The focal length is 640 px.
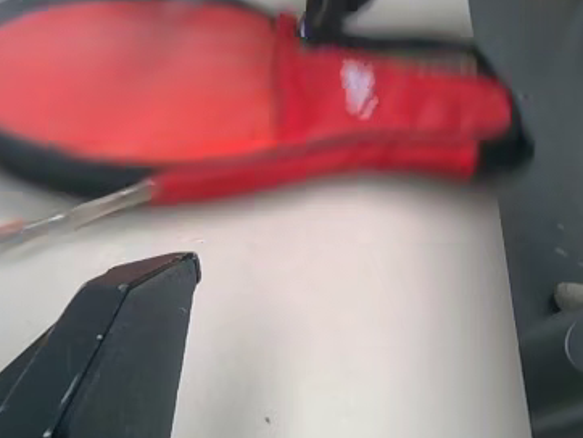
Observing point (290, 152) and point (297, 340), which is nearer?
point (297, 340)

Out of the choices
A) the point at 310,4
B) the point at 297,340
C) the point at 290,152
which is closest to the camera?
the point at 297,340

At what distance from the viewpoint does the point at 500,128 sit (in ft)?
0.943

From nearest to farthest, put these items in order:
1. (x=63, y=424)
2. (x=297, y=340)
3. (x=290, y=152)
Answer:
(x=63, y=424) → (x=297, y=340) → (x=290, y=152)

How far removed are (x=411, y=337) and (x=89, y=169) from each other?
128 millimetres

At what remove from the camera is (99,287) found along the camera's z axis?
0.080 meters

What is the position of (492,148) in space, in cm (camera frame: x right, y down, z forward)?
(8.9, -3.1, 27.7)

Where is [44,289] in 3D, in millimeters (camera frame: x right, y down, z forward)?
(-77, 22, 209)

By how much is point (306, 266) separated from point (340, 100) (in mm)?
88

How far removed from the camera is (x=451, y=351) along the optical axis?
220 mm

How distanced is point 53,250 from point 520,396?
6.44 inches

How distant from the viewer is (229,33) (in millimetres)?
330

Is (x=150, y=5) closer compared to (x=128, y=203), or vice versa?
(x=128, y=203)

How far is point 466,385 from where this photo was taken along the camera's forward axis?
21.1cm

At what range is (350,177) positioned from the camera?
0.274 m

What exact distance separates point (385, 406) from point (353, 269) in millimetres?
55

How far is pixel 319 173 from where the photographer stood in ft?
0.869

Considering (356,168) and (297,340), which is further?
(356,168)

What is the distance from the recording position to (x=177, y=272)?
9.4 cm

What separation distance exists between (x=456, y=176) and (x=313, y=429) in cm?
13.8

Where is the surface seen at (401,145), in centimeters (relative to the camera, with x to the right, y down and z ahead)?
(4.7, -3.1, 27.1)

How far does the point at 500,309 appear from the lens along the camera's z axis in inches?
9.29

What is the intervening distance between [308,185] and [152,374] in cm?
18.9
